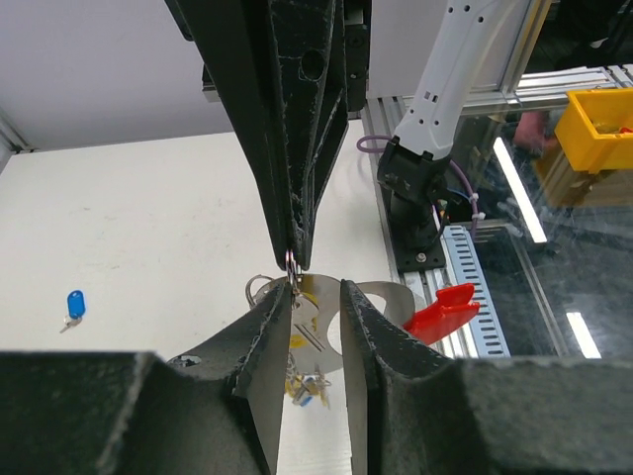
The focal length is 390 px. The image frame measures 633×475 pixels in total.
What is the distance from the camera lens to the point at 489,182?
0.634 m

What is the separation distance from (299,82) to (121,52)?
2.258 ft

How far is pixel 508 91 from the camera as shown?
0.760 meters

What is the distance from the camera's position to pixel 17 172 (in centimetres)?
73.4

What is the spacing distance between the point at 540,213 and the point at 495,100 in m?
0.280

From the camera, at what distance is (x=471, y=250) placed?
0.563 m

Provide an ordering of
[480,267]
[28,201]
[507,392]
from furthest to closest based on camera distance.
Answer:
[28,201] > [480,267] > [507,392]

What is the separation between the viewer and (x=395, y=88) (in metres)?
0.769

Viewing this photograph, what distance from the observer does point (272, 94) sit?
13.2cm

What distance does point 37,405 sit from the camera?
1.25 inches

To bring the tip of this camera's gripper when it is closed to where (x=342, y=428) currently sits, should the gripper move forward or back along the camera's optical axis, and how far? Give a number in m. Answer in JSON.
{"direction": "forward", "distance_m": 0.292}

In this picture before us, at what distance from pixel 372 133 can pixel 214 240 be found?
1.156 ft

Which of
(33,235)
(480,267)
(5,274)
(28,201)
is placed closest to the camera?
(480,267)

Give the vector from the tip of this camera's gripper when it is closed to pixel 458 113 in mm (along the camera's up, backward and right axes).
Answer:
(167, -299, 165)

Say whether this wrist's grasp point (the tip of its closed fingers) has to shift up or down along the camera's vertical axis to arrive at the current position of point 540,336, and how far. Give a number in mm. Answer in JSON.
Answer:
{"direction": "down", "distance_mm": 102}

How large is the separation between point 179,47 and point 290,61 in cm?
64.4

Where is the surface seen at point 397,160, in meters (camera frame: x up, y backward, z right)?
(0.101, -0.488, 0.101)

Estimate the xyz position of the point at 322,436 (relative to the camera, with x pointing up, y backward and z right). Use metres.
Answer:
(-0.222, -0.438, 0.007)

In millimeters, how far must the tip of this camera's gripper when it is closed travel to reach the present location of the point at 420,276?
428

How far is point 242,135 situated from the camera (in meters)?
0.139

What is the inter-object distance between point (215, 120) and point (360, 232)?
0.406m

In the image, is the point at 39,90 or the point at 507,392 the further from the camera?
the point at 39,90

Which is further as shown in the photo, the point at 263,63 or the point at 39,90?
the point at 39,90

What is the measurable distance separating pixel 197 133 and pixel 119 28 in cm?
23.2

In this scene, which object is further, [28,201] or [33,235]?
[28,201]

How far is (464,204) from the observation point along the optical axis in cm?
61.4

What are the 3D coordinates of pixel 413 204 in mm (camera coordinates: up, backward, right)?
(50, -524, 131)
